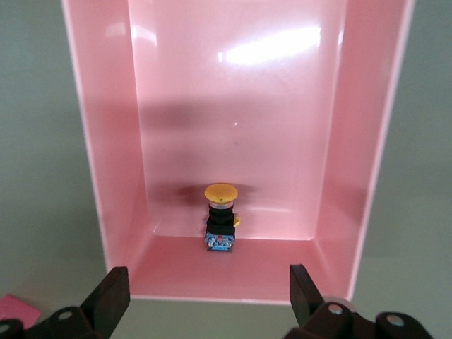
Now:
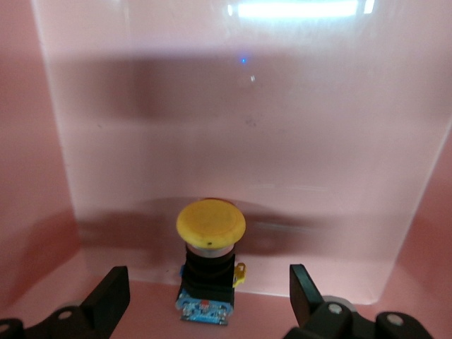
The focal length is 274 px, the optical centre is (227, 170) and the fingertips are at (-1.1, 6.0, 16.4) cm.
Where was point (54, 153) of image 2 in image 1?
[138, 156]
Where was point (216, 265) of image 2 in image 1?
[225, 214]
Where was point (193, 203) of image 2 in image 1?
[210, 185]
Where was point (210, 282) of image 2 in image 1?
[222, 224]
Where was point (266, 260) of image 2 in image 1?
[250, 216]
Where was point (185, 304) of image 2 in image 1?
[209, 239]
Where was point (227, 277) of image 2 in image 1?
[231, 221]
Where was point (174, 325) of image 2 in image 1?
[204, 254]
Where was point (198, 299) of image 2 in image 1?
[216, 235]
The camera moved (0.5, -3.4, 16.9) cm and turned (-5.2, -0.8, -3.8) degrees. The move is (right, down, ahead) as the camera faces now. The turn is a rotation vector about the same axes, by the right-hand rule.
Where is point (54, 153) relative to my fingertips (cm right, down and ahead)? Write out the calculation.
Same point in image 1: (138, 156)
Lens distortion: small
Corrected for the turn = (138, 156) rotated by (5.2, 0.8, 3.8) degrees = (143, 125)
Disparity in x = 143 - 54 = 89 px
Pixels from centre = 143 - 227 = -84 px
Depth = (focal length * move right - pixels from centre * move ahead) / disparity = (274 * 0.5 - (-84) * 16.9) / 89 = (137 - (-1419.6)) / 89 = 1556.6 / 89 = 17.5 cm
Right of the camera ~ -11.2 cm
Down from the camera ~ -1.1 cm
Offset = (right, down, depth) - fingertips = (-11.2, -1.1, 17.5) - (-1.1, 6.0, 16.4) = (-10.1, -7.1, 1.1) cm
Between the fingers? no
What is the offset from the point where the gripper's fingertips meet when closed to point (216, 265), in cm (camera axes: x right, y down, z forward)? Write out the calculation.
Same point in image 1: (225, 214)
Lens distortion: small
Corrected for the turn = (225, 214) rotated by (5.2, 0.8, 3.8) degrees = (227, 189)
Disparity in y = 189 - 265 = -76 px
Pixels from centre = 189 - 170 = 19 px
Depth = (focal length * move down - pixels from centre * move ahead) / disparity = (274 * (-3.4) - 19 * 16.9) / (-76) = (-931.6 - 321.1) / (-76) = -1252.7 / (-76) = 16.5 cm
Right of the camera = (x - centre x) * depth / focal length = (216 - 227) * 16.5 / 274 = -0.7 cm
Down from the camera = (y - centre y) * depth / focal length = (265 - 170) * 16.5 / 274 = 5.7 cm
Offset = (right, down, depth) - fingertips = (-0.7, 5.7, 16.5) - (-1.1, 6.0, 16.4) = (0.4, -0.3, 0.1) cm
Between the fingers? yes
